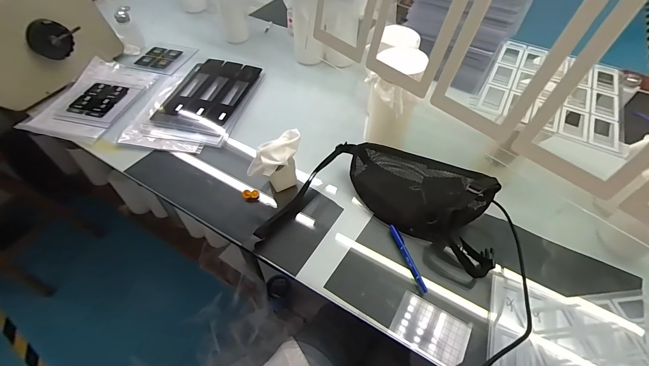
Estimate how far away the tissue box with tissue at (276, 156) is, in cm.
63.5
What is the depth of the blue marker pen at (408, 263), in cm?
57.8
